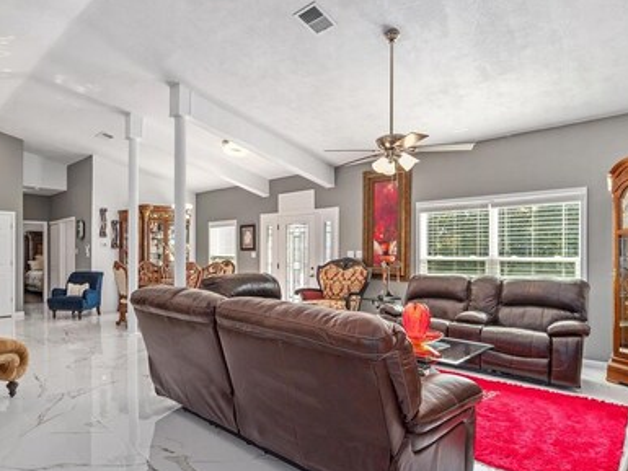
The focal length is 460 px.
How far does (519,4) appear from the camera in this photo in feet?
12.2

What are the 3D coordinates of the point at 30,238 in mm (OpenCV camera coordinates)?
(-7414, 79, 10846)

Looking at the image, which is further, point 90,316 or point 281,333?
point 90,316

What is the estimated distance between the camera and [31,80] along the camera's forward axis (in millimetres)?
5373

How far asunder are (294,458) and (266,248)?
6524 millimetres

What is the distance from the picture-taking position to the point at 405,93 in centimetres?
510

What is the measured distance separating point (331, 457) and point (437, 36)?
3.47 meters

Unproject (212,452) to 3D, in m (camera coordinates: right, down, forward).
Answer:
(-0.61, 1.29, 2.61)

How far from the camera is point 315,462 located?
2.28 m

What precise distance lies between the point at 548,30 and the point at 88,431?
452 centimetres

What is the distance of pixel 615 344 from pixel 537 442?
7.30 ft

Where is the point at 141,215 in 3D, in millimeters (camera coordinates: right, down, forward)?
(-3286, -368, 8214)

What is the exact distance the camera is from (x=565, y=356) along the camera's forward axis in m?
4.40

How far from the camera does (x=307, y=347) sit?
6.74ft

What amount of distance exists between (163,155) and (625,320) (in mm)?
7183

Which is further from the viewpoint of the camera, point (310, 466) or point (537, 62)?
point (537, 62)

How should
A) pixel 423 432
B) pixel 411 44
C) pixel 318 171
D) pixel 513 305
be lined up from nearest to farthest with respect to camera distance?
pixel 423 432 → pixel 411 44 → pixel 513 305 → pixel 318 171

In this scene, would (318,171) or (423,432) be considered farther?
(318,171)

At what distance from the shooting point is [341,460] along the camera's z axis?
7.07ft

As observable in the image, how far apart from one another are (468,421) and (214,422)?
1546 millimetres

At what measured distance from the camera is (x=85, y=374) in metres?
4.10

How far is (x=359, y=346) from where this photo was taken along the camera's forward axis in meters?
1.87

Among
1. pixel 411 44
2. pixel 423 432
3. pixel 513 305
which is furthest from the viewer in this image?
pixel 513 305
